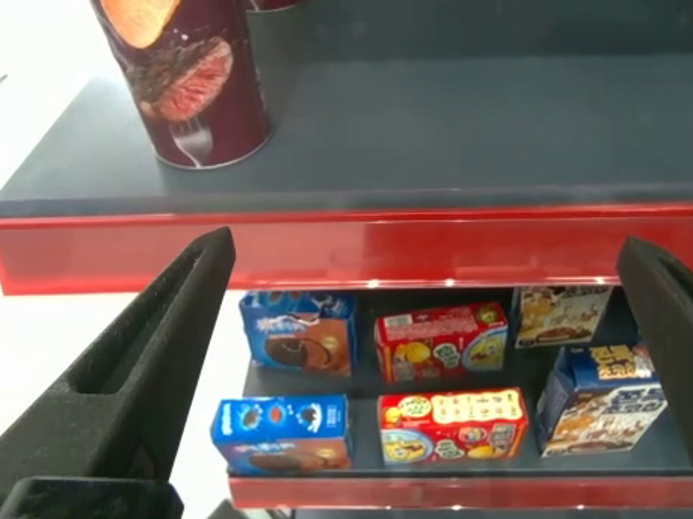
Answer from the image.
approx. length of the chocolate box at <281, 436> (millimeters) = 128
